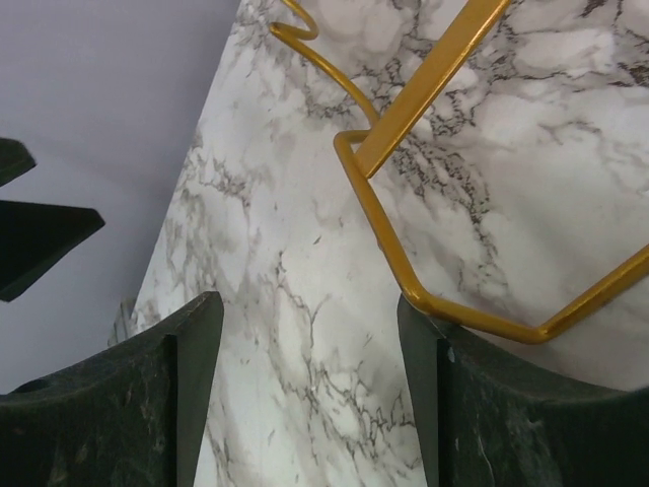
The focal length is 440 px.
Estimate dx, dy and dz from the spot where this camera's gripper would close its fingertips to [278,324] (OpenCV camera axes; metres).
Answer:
(-0.021, 0.025, 0.094)

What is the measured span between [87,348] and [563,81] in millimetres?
582

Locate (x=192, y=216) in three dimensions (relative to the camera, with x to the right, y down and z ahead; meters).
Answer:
(-0.119, -0.024, 0.398)

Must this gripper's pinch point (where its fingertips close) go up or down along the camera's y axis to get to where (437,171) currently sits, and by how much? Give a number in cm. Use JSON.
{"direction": "up", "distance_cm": 4.8}

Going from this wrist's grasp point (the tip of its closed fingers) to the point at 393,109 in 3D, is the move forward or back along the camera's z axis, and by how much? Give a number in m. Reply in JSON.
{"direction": "back", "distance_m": 0.026}

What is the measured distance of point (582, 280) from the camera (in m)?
0.120

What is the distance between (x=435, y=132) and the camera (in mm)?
176

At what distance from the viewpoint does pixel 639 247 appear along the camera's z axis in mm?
110

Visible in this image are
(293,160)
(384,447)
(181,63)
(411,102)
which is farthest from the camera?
(181,63)

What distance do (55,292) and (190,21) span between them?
0.331 metres

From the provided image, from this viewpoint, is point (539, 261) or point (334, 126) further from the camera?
point (334, 126)

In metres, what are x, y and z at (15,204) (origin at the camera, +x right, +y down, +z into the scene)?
(-0.188, -0.024, 0.266)

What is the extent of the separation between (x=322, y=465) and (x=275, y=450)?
0.040 metres

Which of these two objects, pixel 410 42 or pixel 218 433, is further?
pixel 218 433

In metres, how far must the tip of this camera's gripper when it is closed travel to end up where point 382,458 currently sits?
0.068

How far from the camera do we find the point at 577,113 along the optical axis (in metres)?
0.130

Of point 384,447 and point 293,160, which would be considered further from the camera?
point 293,160

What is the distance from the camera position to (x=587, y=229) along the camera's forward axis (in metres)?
0.122

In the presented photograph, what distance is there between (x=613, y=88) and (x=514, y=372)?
0.094 metres

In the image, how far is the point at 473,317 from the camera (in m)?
0.125

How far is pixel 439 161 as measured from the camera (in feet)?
0.561

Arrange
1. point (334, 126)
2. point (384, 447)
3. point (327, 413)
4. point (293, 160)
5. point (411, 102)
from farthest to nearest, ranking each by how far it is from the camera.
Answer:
point (293, 160) → point (334, 126) → point (327, 413) → point (384, 447) → point (411, 102)

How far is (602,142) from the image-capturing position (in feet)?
0.402

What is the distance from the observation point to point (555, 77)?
0.454 ft

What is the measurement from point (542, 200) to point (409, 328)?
0.057 metres

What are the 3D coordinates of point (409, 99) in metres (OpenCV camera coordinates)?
(0.023, -0.039, 0.120)

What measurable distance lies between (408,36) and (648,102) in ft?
0.376
